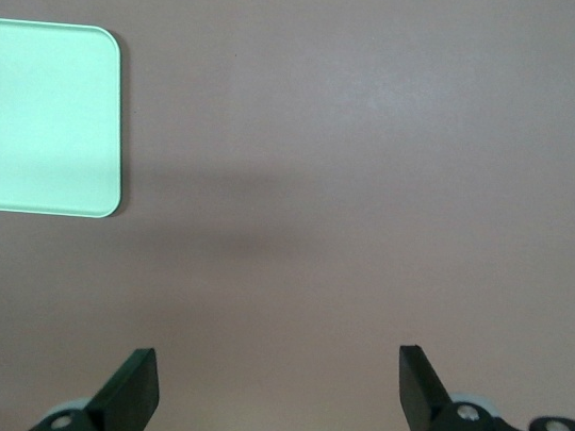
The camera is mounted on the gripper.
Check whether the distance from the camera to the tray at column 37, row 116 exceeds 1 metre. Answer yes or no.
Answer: no
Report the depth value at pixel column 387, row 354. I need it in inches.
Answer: Looks like 25.5 inches.
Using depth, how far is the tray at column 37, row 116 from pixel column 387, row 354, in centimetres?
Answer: Looks like 62.7 centimetres.
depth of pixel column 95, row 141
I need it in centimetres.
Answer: 59.5 centimetres.
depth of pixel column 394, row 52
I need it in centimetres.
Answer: Depth: 54.7 centimetres.
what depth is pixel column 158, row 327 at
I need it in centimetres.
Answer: It's roughly 65.9 centimetres from the lens.
